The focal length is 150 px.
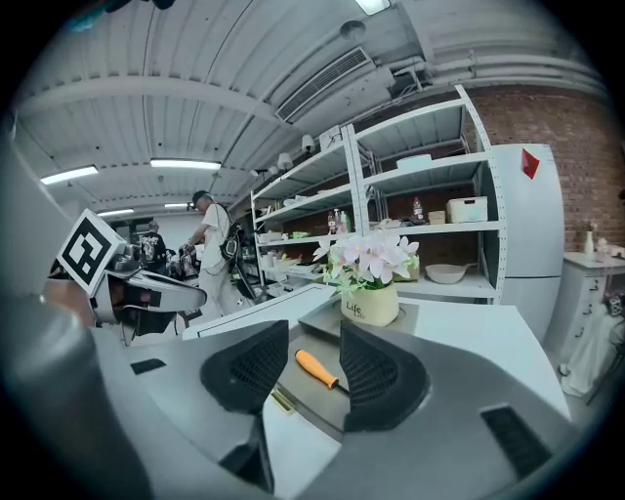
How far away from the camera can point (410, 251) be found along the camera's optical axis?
11.42 inches

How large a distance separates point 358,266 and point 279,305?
40.1cm

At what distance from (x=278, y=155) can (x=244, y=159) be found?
0.740 meters

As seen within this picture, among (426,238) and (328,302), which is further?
(426,238)

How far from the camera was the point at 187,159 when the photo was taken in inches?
68.27

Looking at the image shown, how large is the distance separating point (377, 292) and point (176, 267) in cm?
574.8

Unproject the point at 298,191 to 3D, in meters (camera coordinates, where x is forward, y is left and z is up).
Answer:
(2.432, 0.262, 0.992)

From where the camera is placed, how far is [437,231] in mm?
793

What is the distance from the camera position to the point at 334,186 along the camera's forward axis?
1.971m

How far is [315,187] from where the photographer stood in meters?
2.199

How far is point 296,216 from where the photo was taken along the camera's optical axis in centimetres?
243.9

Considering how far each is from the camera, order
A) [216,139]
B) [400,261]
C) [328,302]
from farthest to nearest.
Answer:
[216,139] → [328,302] → [400,261]

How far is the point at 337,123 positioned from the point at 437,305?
2259mm

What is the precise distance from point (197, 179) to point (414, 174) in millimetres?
4413

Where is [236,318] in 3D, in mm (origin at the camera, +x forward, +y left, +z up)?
(432, 255, -230)

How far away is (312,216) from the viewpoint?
2337 mm

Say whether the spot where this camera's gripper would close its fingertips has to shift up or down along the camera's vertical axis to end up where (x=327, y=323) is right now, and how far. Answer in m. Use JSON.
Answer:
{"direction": "down", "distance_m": 0.106}

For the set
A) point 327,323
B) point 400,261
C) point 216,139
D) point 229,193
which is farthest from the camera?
point 229,193

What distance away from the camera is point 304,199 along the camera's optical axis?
1.564 m

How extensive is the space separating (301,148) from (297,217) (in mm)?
1257

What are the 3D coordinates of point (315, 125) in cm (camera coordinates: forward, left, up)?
(164.0, -3.2, 166.8)

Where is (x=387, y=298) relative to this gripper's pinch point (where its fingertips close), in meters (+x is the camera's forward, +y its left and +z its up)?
(0.146, -0.145, -0.039)

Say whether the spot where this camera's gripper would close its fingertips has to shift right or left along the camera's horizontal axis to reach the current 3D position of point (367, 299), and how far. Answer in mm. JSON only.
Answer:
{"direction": "right", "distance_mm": 108}

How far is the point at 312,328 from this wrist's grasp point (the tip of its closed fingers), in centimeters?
25.9

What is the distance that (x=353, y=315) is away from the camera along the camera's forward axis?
284mm

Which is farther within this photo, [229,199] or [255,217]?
[229,199]

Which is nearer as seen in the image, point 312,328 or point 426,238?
point 312,328
